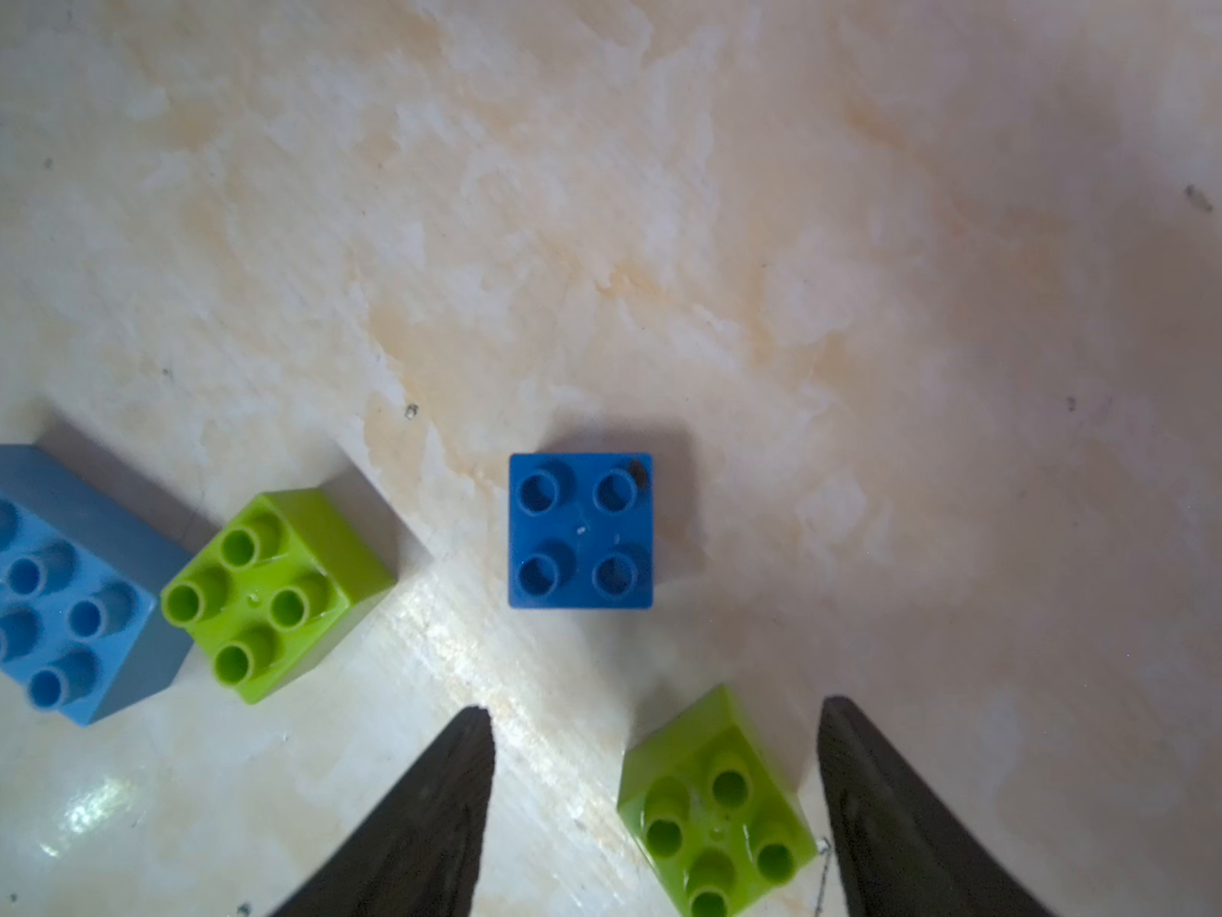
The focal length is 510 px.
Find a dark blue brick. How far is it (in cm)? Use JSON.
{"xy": [580, 529], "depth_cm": 11.1}
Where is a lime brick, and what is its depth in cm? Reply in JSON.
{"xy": [715, 801], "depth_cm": 10.2}
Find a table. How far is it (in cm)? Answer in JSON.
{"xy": [734, 199], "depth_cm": 13.2}
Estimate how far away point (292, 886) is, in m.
0.129
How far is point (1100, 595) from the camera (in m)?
0.127
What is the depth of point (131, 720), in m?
0.132
